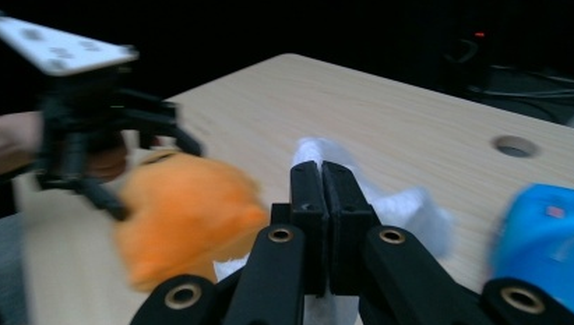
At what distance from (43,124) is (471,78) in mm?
1992

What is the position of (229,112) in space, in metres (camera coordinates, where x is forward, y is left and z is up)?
(0.548, 0.103, 0.091)

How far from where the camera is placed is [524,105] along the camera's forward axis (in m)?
1.760

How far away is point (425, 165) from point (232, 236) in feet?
0.846

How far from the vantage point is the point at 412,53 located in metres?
1.626

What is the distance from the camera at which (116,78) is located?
272 mm

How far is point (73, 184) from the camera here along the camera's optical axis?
224mm

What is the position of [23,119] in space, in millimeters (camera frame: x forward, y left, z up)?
(309, 270, 44)

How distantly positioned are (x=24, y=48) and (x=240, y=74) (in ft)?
1.627

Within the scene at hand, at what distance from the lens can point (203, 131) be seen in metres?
0.504

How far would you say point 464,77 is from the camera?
1730mm

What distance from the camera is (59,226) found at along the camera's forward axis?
1.189 ft

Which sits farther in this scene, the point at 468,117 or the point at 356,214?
the point at 468,117

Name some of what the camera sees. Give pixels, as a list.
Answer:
- white wipe [411,208]

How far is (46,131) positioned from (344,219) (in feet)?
0.890

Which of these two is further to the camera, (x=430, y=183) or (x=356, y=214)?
(x=430, y=183)

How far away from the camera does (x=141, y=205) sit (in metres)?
0.231

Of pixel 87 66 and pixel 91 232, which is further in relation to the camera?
pixel 91 232
